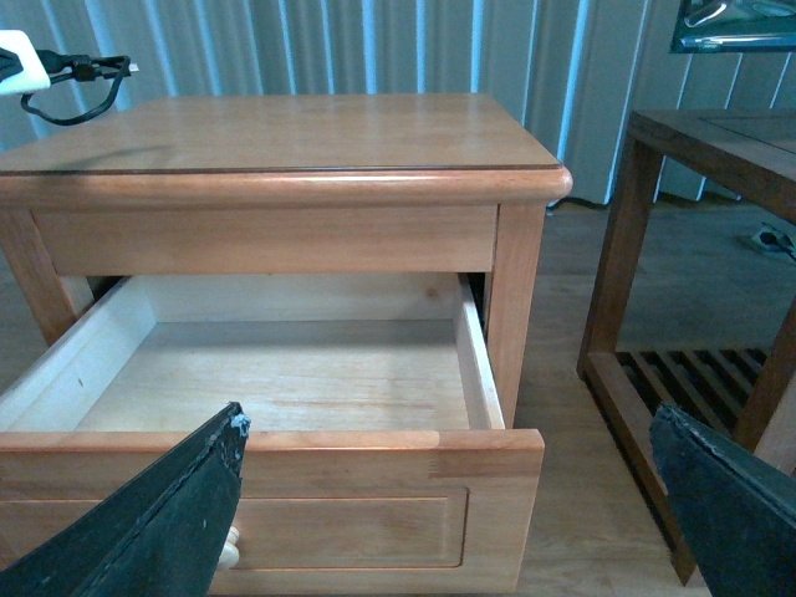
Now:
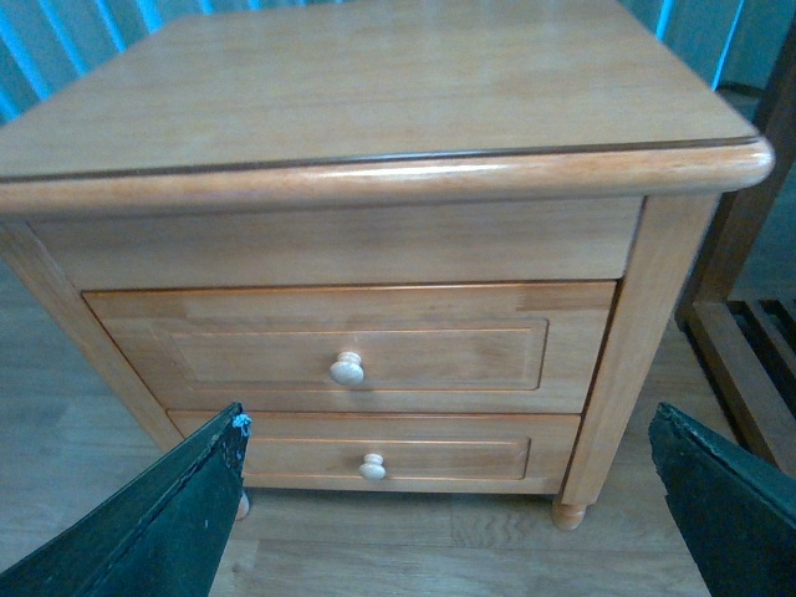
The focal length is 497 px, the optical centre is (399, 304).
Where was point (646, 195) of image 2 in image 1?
[498, 204]
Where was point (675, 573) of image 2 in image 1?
[575, 577]
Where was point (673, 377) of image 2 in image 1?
[574, 417]
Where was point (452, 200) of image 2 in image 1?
[365, 201]
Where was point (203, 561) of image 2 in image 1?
on the gripper
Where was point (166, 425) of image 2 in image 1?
hidden
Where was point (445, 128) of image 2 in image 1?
[362, 157]
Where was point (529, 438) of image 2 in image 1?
hidden
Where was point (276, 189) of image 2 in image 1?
[238, 187]
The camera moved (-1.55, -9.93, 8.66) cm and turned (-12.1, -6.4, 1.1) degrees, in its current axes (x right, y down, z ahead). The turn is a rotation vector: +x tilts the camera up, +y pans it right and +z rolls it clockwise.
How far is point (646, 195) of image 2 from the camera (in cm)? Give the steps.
Same point in image 1: (498, 204)
Lens distortion: small
With the camera's turn undone = (498, 204) rotated by (12.1, 6.4, -1.1) degrees = (564, 80)
Disparity in y = 80 - 195 = -115 px
Pixels from centre = 80 - 304 = -224 px
Depth = (focal length * move down - pixels from centre * move ahead) / disparity = (497 * (-9.93) - (-224) * 8.66) / (-115) = (-4935.21 - (-1939.84)) / (-115) = -2995.37 / (-115) = 26.0 cm
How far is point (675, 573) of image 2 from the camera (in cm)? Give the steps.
Same point in image 1: (575, 577)
Lens distortion: small
With the camera's turn undone = (575, 577) rotated by (12.1, 6.4, -1.1) degrees = (626, 458)
Disparity in y = 458 - 573 = -115 px
Pixels from centre = 458 - 304 = 154 px
Depth = (focal length * move down - pixels from centre * move ahead) / disparity = (497 * (-9.93) - 154 * 8.66) / (-115) = (-4935.21 - 1333.64) / (-115) = -6268.85 / (-115) = 54.5 cm
